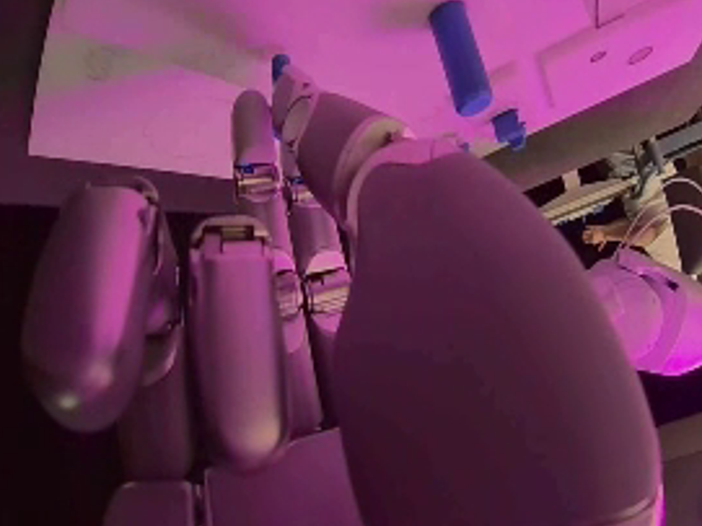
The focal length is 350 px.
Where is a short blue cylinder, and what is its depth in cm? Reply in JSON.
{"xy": [454, 37], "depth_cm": 13.3}
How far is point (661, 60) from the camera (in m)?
0.254
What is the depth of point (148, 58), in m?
0.126
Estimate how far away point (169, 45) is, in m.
0.123
